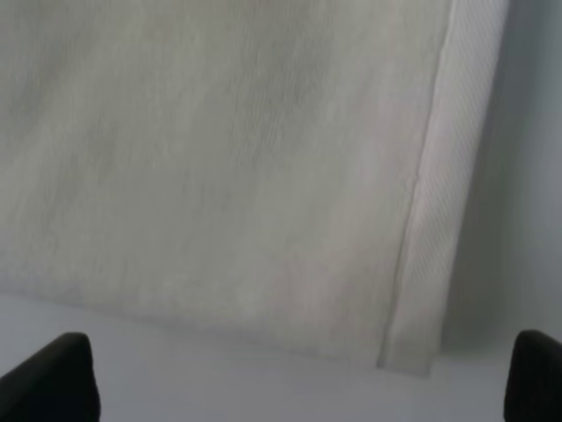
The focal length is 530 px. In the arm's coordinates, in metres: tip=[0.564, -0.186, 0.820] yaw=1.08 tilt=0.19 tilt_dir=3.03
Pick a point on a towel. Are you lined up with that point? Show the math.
Towel: pixel (229, 168)
Where the gripper would land: (307, 243)
Error right in the image ≈ -0.032 m
Error up in the image ≈ 0.030 m
Image right, in the arm's axes = (cos(yaw), sin(yaw)) = (cos(1.08), sin(1.08)) = (0.471, 0.882)
Image up, in the arm's axes = (-sin(yaw), cos(yaw)) = (-0.882, 0.471)
Move = error right × image right + error up × image up = -0.032 × (0.471, 0.882) + 0.030 × (-0.882, 0.471) = (-0.042, -0.014) m
New position = tip + move = (0.564, -0.186) + (-0.042, -0.014) = (0.522, -0.200) m
Distance to move = √((-0.042)² + (-0.014)²) = 0.044 m
Lined up (within 0.02 m)? 0.044 ≥ 0.02, so no
